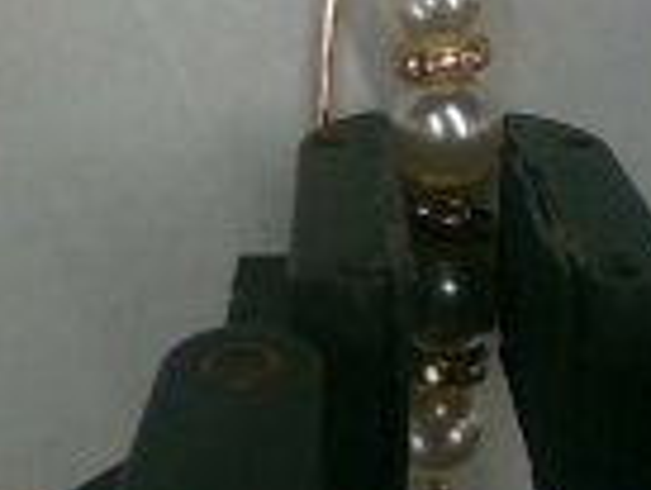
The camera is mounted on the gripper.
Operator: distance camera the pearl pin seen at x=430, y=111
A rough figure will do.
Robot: Approximately 89 mm.
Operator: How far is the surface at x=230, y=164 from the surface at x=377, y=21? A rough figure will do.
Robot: Approximately 21 mm.
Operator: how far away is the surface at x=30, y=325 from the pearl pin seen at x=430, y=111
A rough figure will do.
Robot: Approximately 49 mm.
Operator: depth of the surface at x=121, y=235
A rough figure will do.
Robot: Approximately 109 mm.
